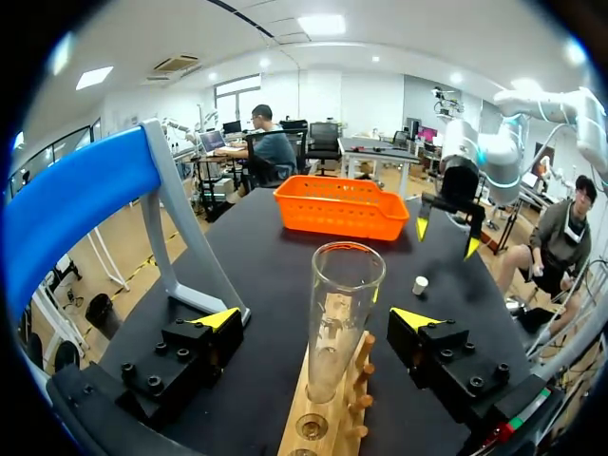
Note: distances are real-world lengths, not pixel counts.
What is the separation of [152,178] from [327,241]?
347mm

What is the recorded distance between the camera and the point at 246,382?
183 millimetres

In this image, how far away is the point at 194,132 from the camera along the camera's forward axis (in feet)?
6.575

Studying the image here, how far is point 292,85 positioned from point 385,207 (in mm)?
5340

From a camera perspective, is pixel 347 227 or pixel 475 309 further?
pixel 347 227

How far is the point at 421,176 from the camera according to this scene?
3932 millimetres

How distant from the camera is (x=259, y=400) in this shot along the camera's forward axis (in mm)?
165

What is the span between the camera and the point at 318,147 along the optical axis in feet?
9.991

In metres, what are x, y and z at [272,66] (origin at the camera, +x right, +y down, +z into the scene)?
(-1.046, -4.267, 3.606)

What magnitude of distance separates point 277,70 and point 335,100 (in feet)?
6.006

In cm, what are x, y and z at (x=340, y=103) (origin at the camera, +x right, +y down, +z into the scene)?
(64.9, -330.4, 412.5)

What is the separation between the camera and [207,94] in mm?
4377

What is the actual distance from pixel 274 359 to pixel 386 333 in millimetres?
152

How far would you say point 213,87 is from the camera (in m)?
4.416

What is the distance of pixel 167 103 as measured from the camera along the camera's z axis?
3084mm

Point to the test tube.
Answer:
[344, 313]

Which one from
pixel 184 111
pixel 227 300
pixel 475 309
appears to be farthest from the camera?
pixel 184 111

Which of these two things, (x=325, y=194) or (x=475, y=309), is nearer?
(x=475, y=309)
